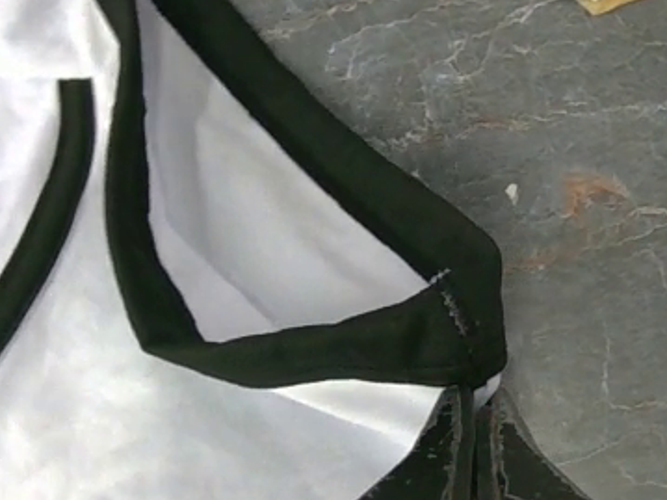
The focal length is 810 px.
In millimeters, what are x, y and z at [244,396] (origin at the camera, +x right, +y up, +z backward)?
(-23, -40, -223)

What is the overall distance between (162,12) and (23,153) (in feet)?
0.178

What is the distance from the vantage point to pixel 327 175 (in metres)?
0.230

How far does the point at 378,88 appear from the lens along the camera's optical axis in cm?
23.5

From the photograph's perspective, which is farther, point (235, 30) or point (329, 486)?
point (235, 30)

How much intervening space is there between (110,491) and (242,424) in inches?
1.55

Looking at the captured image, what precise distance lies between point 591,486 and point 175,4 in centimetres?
18.1

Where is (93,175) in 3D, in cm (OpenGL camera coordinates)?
(-6.3, 2.0, -23.6)

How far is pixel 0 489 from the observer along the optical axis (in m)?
0.230

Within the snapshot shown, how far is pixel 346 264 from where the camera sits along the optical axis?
0.227m

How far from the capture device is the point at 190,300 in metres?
0.227

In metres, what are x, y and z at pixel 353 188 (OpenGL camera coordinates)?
(0.007, 0.017, -0.228)

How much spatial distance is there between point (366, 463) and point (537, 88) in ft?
0.383

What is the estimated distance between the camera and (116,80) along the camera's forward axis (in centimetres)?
23.5

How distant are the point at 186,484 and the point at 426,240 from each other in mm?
92

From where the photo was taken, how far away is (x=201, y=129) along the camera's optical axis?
0.781 ft

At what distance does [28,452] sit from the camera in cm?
23.0

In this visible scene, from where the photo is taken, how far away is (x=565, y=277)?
224mm
